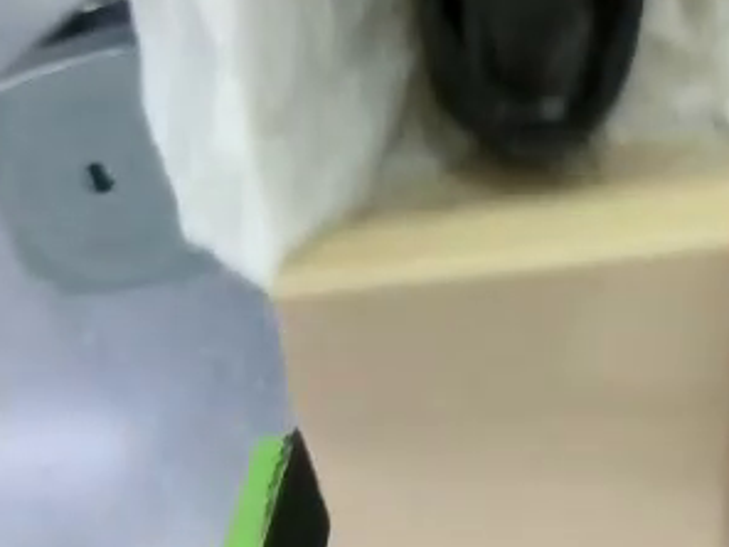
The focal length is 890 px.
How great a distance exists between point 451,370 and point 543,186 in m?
0.149

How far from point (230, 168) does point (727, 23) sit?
175 millimetres

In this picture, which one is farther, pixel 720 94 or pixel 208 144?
pixel 720 94

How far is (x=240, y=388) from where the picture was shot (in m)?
1.533

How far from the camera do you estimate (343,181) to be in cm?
28.5

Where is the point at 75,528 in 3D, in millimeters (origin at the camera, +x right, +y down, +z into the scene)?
(-595, 531, 1734)

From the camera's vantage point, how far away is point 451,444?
16.91 inches

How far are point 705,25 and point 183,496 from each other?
1.534m

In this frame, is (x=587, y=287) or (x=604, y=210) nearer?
(x=604, y=210)

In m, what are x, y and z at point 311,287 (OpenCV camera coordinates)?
(-0.015, 0.004, 0.258)

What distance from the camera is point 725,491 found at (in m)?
0.435

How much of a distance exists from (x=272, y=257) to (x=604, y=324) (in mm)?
194

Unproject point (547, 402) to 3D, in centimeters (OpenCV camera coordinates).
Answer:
(8.6, 6.2, 41.6)

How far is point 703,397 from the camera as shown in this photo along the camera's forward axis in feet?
1.344

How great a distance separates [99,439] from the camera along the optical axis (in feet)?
5.308

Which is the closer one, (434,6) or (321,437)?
(434,6)

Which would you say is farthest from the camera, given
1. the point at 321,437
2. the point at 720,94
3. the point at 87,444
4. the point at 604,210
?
the point at 87,444

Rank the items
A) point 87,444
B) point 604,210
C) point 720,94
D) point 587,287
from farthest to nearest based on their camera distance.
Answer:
1. point 87,444
2. point 587,287
3. point 720,94
4. point 604,210

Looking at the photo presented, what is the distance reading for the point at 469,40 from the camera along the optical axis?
26.2 cm

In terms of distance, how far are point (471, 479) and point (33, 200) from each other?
0.677 meters

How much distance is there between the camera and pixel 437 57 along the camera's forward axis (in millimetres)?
266

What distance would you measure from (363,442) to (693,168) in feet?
0.727

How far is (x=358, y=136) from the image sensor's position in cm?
29.0
